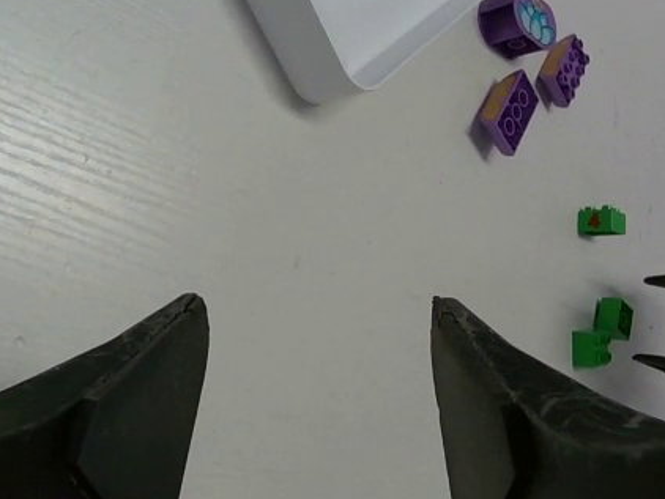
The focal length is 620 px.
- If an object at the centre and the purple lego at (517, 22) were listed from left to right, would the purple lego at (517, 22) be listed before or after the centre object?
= after
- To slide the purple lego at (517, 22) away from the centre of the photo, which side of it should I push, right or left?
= left
